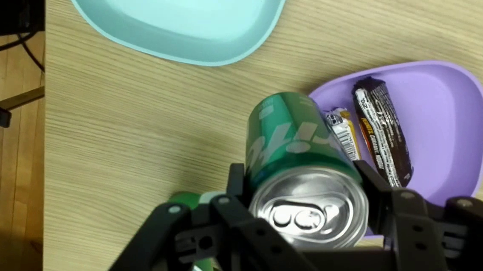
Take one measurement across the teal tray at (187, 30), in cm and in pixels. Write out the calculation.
Actual size ~ 14.8 cm
Opposite edges: (97, 31), (271, 31)
Apparent size = 271 - 97 = 174 px
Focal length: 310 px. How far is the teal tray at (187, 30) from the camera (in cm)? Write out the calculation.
Depth = focal length * actual size / apparent size = 310 * 14.8 / 174 = 26.4 cm
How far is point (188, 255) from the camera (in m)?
0.113
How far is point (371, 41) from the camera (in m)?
0.289
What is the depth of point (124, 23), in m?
0.282
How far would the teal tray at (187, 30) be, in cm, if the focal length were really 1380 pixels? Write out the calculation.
Depth = focal length * actual size / apparent size = 1380 * 14.8 / 174 = 117.4 cm
